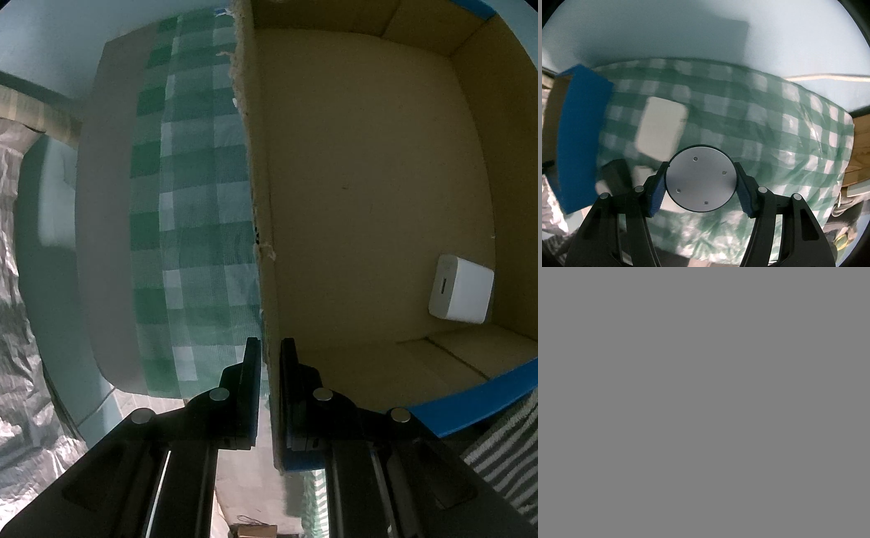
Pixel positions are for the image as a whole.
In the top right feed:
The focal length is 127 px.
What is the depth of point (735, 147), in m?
0.178
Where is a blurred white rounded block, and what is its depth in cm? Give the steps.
Pixel: (661, 131)
Edge pixels: (651, 157), (670, 100)
Apparent span = √((670 - 651)² + (157 - 100)²) = 60 px
Physical span ≈ 8.4 cm
Distance from the camera = focal length × physical span / apparent span = 127 × 8.4 / 60 = 17.8 cm
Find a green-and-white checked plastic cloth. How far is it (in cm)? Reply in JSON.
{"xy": [777, 131], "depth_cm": 17.2}
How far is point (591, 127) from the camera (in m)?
0.196
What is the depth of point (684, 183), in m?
0.094
